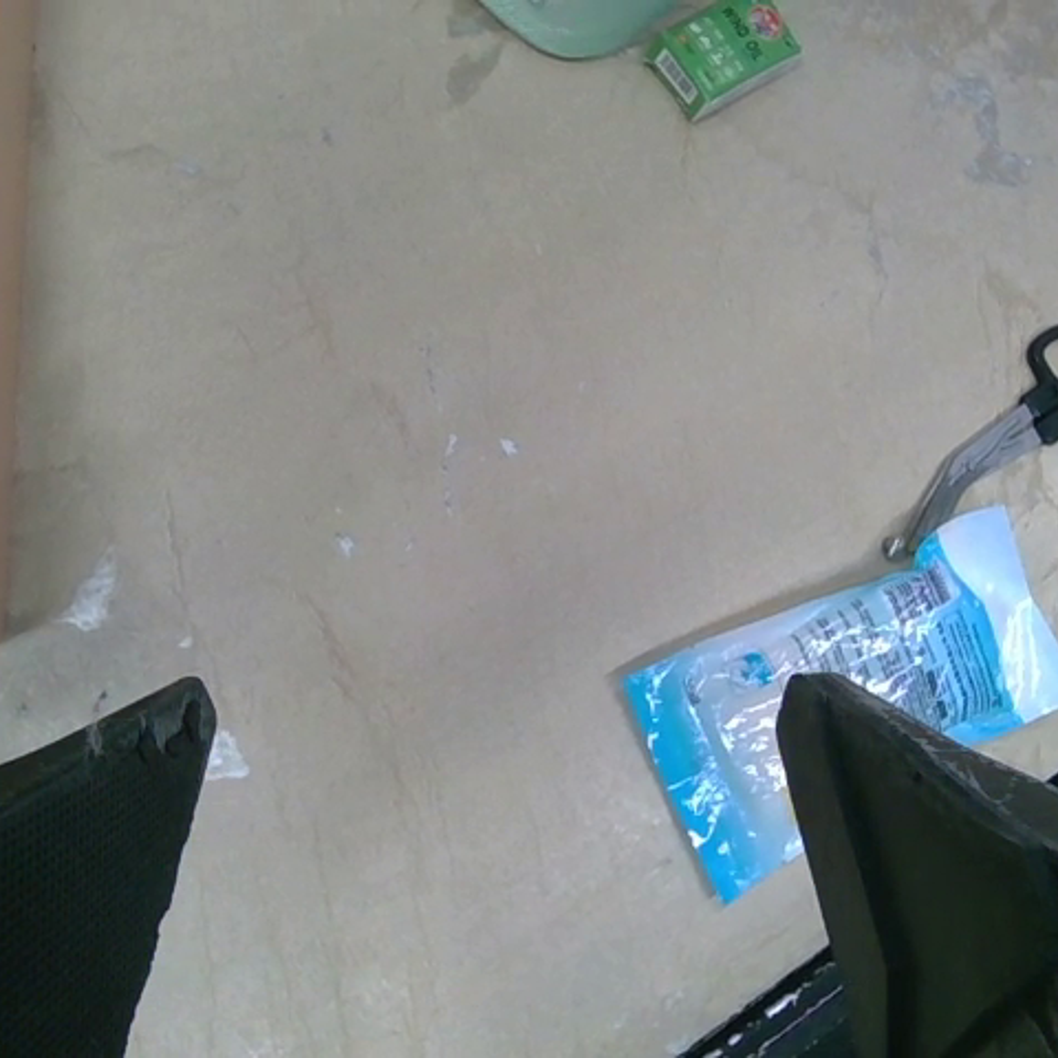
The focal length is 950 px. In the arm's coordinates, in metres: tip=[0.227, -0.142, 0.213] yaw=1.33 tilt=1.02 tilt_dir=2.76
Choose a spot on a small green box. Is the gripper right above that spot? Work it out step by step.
Small green box: pixel (726, 49)
Going straight down, the gripper lands at: (413, 699)
Gap right in the image ~ 0.117 m
Gap up in the image ~ 0.260 m
Image right, in the arm's axes = (cos(yaw), sin(yaw)) = (cos(1.33), sin(1.33)) = (0.238, 0.971)
Image up, in the arm's axes = (-sin(yaw), cos(yaw)) = (-0.971, 0.238)
Move = gap right * image right + gap up * image up = 0.117 * (0.238, 0.971) + 0.260 * (-0.971, 0.238) = (-0.225, 0.175) m
Target = tip + move = (0.227, -0.142) + (-0.225, 0.175) = (0.002, 0.033) m
Length of the move = sqrt((-0.225)**2 + 0.175**2) = 0.285 m
Lined up (within 0.02 m)? 0.285 >= 0.02, so no
